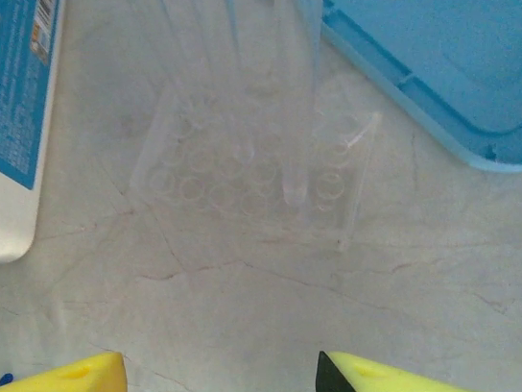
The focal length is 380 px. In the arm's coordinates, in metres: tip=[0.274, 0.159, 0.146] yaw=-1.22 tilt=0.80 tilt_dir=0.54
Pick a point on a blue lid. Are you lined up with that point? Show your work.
Blue lid: pixel (450, 64)
Spot straight below the gripper: (264, 361)
Gap right in the image ≈ 0.128 m
Gap up in the image ≈ 0.177 m
Image right, in the arm's axes = (cos(yaw), sin(yaw)) = (cos(-1.22), sin(-1.22)) = (0.344, -0.939)
Image up, in the arm's axes = (-sin(yaw), cos(yaw)) = (0.939, 0.344)
Move = gap right * image right + gap up * image up = 0.128 * (0.344, -0.939) + 0.177 * (0.939, 0.344) = (0.210, -0.059) m
Goal = tip + move = (0.274, 0.159) + (0.210, -0.059) = (0.484, 0.100) m
Distance to move = sqrt(0.210^2 + (-0.059)^2) = 0.218 m
Lined up (within 0.02 m)? 0.218 >= 0.02, so no
